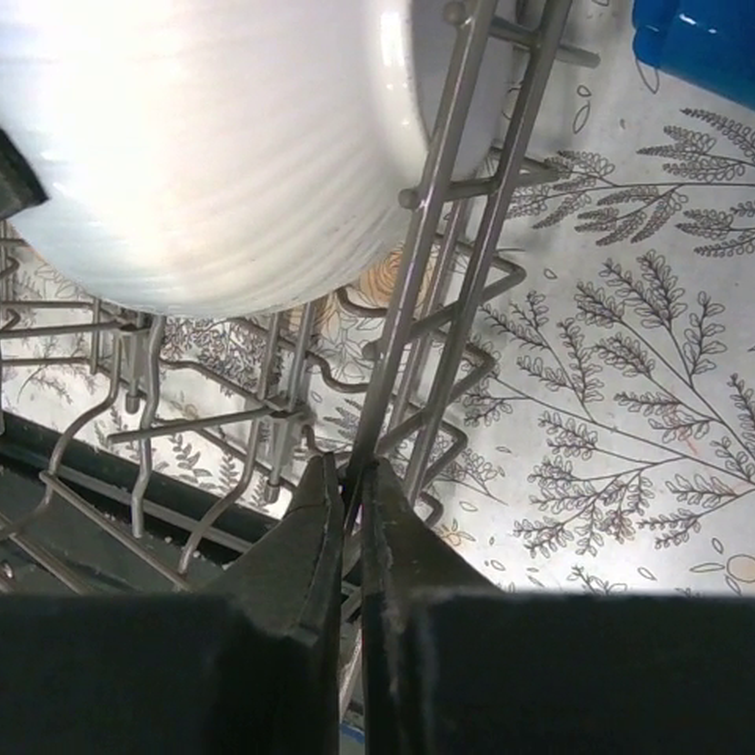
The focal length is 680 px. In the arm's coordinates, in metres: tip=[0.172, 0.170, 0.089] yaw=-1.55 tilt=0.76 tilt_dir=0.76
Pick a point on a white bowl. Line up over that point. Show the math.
White bowl: at (211, 118)
Spot straight below the gripper: (502, 366)
Offset right in the picture ~ -0.003 m
Offset up in the picture ~ 0.071 m
Picture right, in the arm's axes = (cos(yaw), sin(yaw)) = (cos(-1.55), sin(-1.55)) = (0.021, -1.000)
Picture up, in the arm's axes = (-sin(yaw), cos(yaw)) = (1.000, 0.021)
Move = offset right * picture right + offset up * picture up = -0.003 * (0.021, -1.000) + 0.071 * (1.000, 0.021) = (0.071, 0.004) m
Goal = tip + move = (0.172, 0.170) + (0.071, 0.004) = (0.243, 0.174) m
Distance to move = sqrt(0.071**2 + 0.004**2) = 0.071 m
Already lined up (within 0.02 m)? 0.071 >= 0.02, so no
